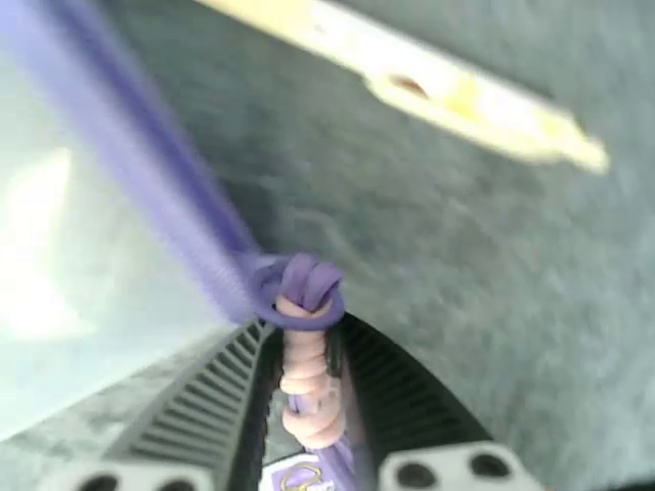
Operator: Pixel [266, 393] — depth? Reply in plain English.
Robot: 0.103 m or so.
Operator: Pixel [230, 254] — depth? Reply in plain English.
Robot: 0.112 m or so.
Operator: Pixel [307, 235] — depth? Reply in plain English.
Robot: 0.124 m or so.
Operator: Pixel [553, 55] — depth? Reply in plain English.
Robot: 0.103 m or so.
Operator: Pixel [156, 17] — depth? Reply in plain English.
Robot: 0.097 m or so.
